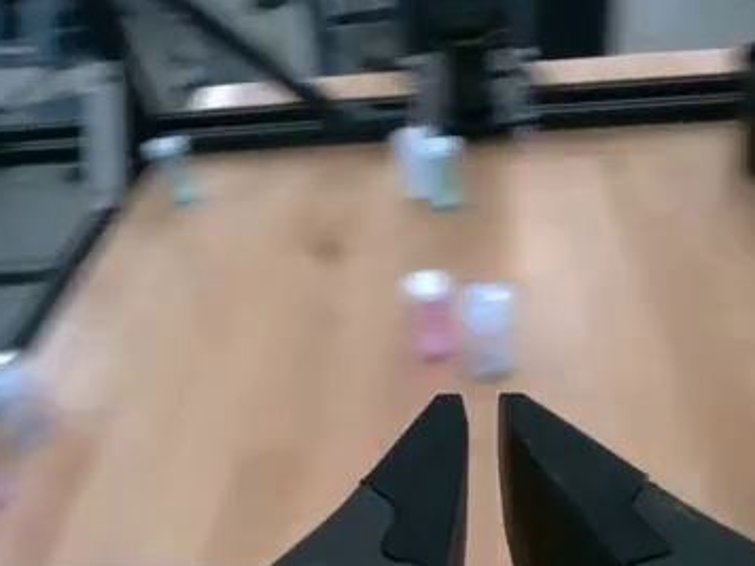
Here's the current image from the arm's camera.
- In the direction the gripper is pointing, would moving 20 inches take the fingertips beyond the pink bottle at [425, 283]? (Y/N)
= Y
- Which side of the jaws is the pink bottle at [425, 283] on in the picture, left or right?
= left
